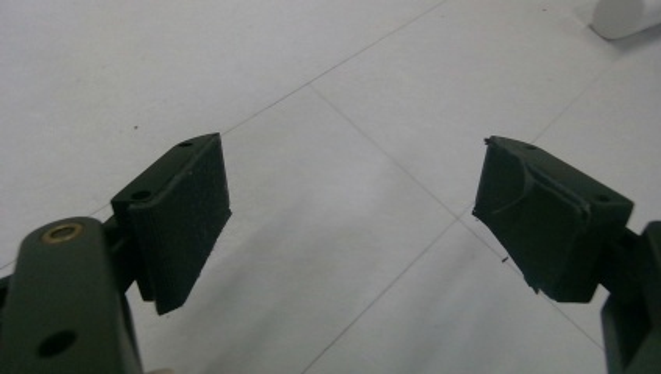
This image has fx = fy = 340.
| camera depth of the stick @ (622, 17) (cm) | 18.0 |
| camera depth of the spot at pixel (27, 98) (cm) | 14.9 |
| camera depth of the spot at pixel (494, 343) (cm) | 11.3 |
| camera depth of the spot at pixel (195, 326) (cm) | 11.0 |
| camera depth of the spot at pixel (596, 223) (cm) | 6.7 |
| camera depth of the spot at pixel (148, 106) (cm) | 15.1 |
